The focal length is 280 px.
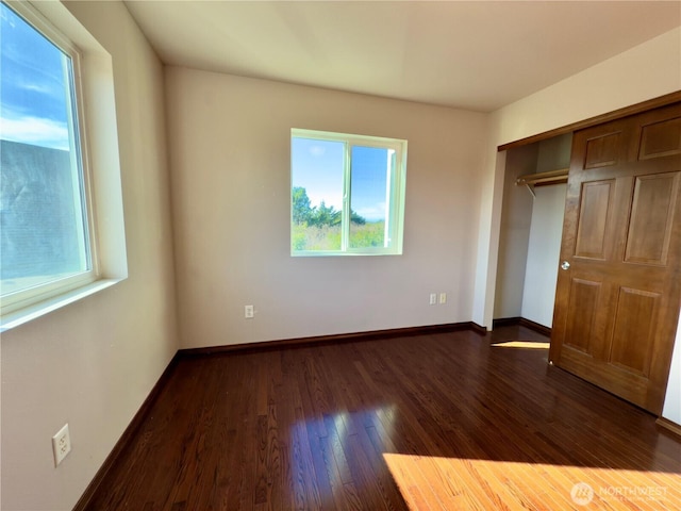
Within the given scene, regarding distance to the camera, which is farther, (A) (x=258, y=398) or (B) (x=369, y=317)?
(B) (x=369, y=317)

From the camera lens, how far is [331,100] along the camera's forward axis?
2.70 meters

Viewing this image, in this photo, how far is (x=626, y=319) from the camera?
210 cm

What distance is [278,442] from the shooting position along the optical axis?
5.37ft

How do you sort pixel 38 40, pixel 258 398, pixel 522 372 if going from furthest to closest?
1. pixel 522 372
2. pixel 258 398
3. pixel 38 40

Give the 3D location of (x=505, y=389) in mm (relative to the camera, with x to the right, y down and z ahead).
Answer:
(1306, 1054, 2225)

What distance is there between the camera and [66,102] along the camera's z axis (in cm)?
136

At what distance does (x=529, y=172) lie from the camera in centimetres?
342

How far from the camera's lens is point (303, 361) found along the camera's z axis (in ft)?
8.47

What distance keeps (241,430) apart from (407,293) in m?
2.12

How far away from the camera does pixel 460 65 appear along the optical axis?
221cm

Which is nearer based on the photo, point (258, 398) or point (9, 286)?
point (9, 286)

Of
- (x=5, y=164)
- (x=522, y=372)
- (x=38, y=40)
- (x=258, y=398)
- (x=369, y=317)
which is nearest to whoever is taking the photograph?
(x=5, y=164)

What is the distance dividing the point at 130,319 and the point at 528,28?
303 cm

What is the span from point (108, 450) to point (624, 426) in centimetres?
306

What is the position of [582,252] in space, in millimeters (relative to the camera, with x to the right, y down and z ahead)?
(2035, -22, 2369)

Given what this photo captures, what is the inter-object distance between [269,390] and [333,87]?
8.83 feet

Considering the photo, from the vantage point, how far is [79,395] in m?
1.23

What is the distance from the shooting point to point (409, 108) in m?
2.94

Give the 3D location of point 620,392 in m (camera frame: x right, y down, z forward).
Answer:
(2.11, 1.03, 2.12)

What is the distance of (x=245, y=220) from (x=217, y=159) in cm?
58

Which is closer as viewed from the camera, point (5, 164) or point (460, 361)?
point (5, 164)

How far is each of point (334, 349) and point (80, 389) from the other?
1970mm
